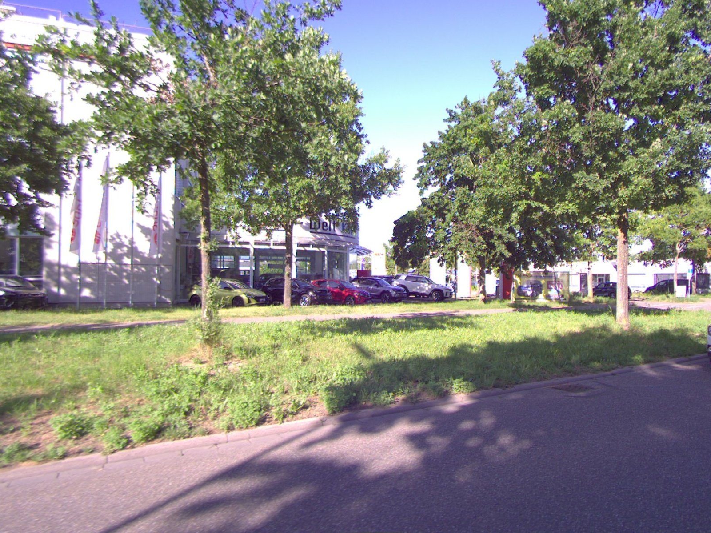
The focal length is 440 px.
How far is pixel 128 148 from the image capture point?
6.82 metres

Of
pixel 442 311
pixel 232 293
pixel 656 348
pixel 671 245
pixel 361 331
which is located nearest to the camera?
pixel 656 348

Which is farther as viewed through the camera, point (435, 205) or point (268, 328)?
point (435, 205)

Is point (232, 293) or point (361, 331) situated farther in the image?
point (232, 293)

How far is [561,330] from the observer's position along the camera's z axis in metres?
11.9

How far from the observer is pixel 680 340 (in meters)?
9.66

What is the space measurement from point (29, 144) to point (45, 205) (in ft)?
9.95

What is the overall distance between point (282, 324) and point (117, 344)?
164 inches

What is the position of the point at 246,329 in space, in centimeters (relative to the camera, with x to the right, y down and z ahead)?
(-269, 151, 1102)

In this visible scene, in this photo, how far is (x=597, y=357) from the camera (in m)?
7.81

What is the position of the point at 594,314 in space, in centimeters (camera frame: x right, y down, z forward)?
(879, 169, 1561)

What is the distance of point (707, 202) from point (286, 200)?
35.0m

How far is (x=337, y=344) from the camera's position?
9.13 meters

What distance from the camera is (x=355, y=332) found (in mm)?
10833

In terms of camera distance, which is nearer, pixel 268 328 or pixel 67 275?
pixel 268 328

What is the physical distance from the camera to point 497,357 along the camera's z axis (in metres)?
7.69

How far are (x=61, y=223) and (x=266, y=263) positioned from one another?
28632 mm

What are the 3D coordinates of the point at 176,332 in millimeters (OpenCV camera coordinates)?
(-4091, 1441, 10246)

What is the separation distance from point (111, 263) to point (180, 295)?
441cm

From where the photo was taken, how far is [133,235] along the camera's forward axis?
22.7 m

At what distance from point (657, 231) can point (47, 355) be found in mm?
38809

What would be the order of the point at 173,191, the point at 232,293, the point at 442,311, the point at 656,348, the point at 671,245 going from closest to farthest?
the point at 656,348
the point at 442,311
the point at 232,293
the point at 173,191
the point at 671,245

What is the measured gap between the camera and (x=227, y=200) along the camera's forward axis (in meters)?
17.1
